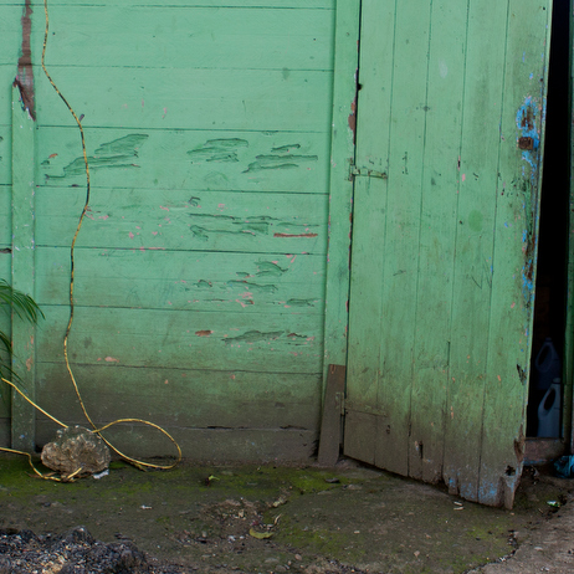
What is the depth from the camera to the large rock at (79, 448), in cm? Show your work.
Edge pixels: (40, 454), (110, 454)
Real size across the view ~ 27.7 cm
Size in the image = 110 - 40 = 70 px
Focal length ~ 870 px
Depth = focal length * real size / size in the image = 870 * 27.7 / 70 = 344.3 cm
